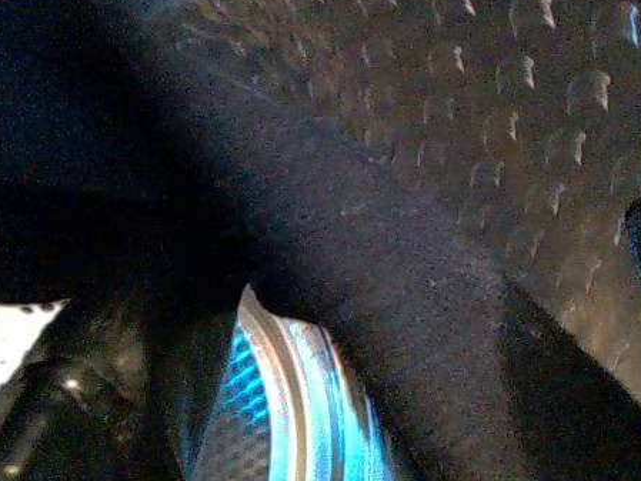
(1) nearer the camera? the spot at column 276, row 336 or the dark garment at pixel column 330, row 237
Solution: the dark garment at pixel column 330, row 237
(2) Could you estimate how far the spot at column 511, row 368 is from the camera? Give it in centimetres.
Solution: 6.1 cm
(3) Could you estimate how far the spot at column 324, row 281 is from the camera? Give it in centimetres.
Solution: 6.8 cm
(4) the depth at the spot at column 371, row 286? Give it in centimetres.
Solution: 6.7 cm
